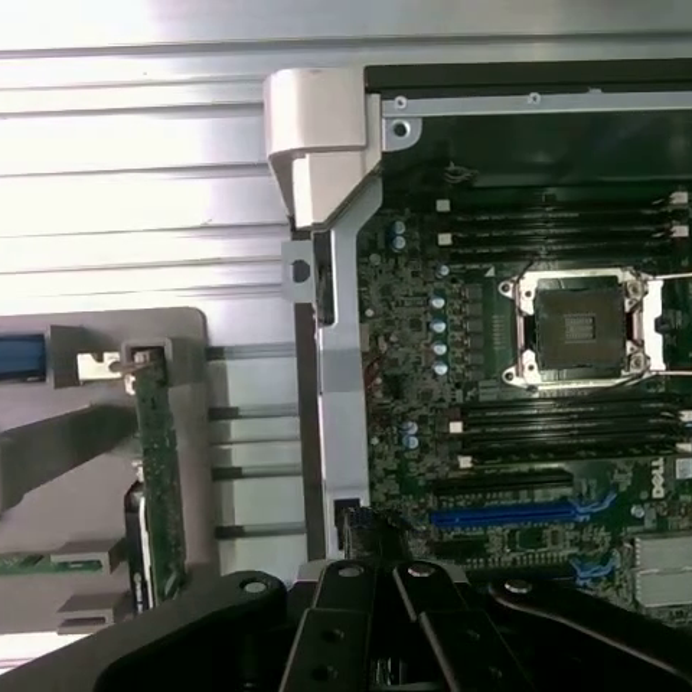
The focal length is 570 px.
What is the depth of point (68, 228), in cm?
36.9
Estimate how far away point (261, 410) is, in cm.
37.8
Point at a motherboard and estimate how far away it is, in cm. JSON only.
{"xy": [578, 359], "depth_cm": 36.1}
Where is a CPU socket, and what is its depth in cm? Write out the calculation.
Position in the image: (578, 316)
Edges: (515, 330), (641, 327)
Size in the image = sqrt((641 - 515)^2 + (330 - 327)^2) = 126 px
Actual size: about 8.1 cm
Depth = focal length * actual size / size in the image = 570 * 8.1 / 126 = 36.6 cm
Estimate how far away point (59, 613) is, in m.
0.350
